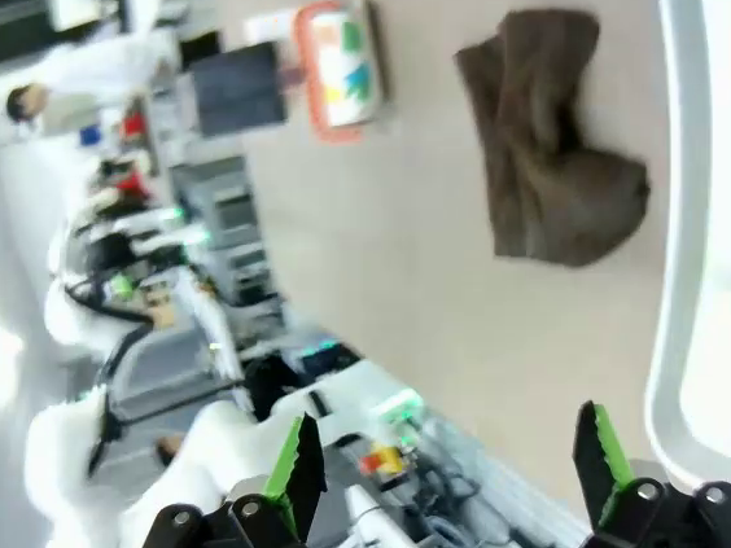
The Euclidean distance from the cloth near (552, 153) to pixel (673, 97) measures 9.2 centimeters.
The cloth near (552, 153) has a depth from the camera of 27.0 centimeters.
The estimated depth of pixel (103, 26) from the camera is 367.6 centimeters.
